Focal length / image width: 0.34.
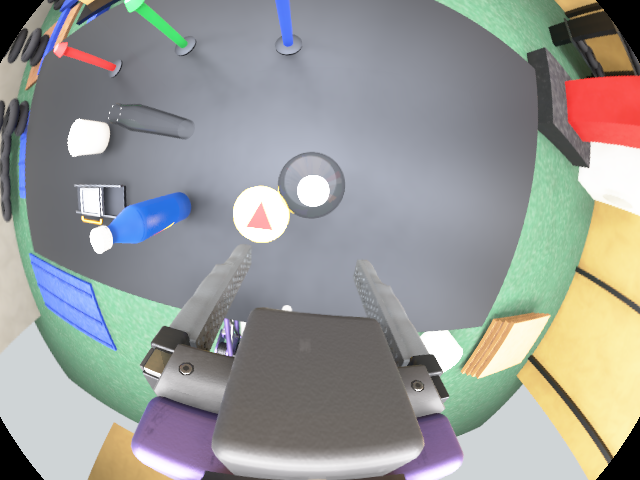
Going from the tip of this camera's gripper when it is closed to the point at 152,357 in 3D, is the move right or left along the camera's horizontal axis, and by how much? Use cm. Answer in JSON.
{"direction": "left", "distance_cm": 4.3}

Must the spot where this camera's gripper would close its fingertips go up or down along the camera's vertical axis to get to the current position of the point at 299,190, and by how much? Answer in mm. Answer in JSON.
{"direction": "up", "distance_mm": 66}

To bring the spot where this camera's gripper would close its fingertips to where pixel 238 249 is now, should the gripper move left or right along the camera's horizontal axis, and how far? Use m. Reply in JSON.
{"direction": "left", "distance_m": 0.045}

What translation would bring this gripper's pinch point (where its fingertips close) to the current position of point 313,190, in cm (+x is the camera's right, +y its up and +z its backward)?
(0.6, 6.6, -4.8)

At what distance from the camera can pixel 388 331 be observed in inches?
3.74

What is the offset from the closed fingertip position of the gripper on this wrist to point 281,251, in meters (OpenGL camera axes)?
(-0.061, -0.005, -0.247)

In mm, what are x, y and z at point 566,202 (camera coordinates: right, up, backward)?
(2764, 420, -1314)

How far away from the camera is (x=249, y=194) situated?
14.70 inches

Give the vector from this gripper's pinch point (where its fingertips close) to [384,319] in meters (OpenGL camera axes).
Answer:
(0.045, -0.023, 0.065)

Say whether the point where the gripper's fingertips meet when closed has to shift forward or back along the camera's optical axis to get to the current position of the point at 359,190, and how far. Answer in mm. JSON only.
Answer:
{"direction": "forward", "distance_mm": 219}

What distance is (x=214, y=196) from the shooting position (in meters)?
0.372

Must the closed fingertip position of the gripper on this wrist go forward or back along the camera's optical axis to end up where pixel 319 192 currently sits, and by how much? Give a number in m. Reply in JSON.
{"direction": "forward", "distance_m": 0.049}

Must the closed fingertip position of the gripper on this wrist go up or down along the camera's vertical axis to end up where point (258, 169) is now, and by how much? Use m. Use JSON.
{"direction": "up", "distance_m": 0.141}

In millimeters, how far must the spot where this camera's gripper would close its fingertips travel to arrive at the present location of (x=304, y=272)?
269

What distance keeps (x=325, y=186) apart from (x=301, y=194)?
2.5cm

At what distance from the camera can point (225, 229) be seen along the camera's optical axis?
394 mm

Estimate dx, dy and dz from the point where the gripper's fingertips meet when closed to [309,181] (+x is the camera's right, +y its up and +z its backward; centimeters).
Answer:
(0.2, 7.5, -4.5)

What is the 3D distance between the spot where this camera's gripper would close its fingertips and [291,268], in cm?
26.6

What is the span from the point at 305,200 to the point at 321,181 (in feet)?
0.082

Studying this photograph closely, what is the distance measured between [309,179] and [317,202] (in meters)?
0.025
